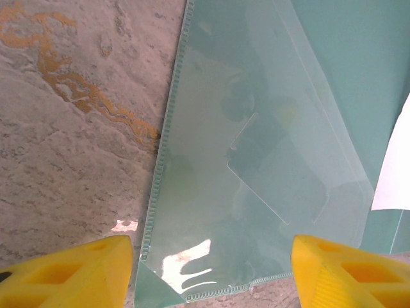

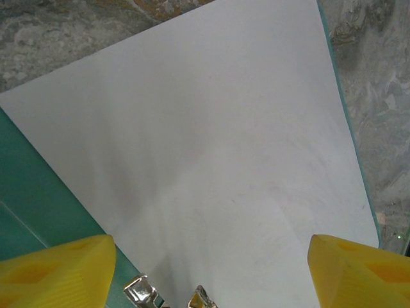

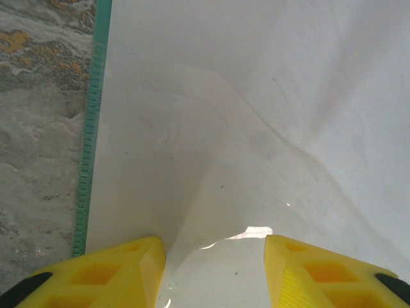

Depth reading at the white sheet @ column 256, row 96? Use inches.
~3.6 inches
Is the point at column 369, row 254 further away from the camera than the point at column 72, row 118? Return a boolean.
true
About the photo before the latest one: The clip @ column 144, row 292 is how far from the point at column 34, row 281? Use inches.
~2.3 inches
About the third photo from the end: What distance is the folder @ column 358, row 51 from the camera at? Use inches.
~6.2 inches
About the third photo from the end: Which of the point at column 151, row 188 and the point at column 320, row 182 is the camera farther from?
the point at column 320, row 182
